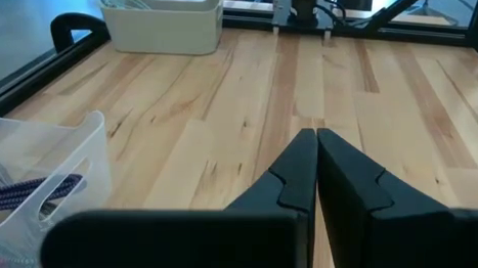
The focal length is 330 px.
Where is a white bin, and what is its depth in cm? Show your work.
Location: (174, 29)
Opposite edges: (108, 29), (221, 22)
Span in pixels = sqrt((221 - 108)^2 + (29 - 22)^2) = 113 px
Actual span ≈ 19.1 cm
Depth = focal length * actual span / span in pixels = 330 * 19.1 / 113 = 55.8 cm
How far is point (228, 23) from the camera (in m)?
0.71
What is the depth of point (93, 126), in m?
0.30
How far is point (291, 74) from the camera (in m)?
0.56
